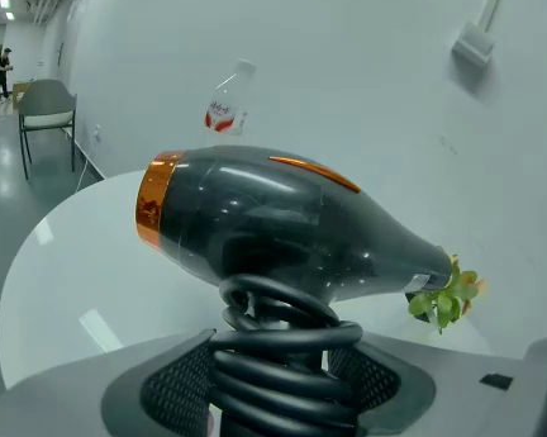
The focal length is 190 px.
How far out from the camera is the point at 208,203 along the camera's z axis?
0.09 metres

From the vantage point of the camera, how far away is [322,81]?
445 millimetres

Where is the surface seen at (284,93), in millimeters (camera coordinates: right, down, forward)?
(28, -358, 498)

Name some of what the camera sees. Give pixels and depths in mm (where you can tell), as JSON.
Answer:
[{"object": "table", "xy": [66, 279]}, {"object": "hair dryer", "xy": [280, 227], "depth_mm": 92}]

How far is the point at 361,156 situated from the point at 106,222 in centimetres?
53.2

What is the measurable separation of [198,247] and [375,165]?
489mm

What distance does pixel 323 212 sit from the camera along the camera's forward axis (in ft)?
0.31

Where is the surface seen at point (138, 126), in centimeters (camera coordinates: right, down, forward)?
(-68.9, -48.6, 83.2)

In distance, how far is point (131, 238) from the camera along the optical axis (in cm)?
19.6

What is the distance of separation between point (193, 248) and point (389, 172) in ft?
1.64

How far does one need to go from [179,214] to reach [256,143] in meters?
0.54

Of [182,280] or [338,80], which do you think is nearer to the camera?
[182,280]

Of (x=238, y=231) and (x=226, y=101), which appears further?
(x=226, y=101)

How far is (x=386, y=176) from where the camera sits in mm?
444

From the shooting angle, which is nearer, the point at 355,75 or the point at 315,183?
the point at 315,183

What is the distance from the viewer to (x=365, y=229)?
0.10 m

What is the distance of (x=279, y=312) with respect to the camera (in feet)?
0.30

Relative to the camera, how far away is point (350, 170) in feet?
1.58
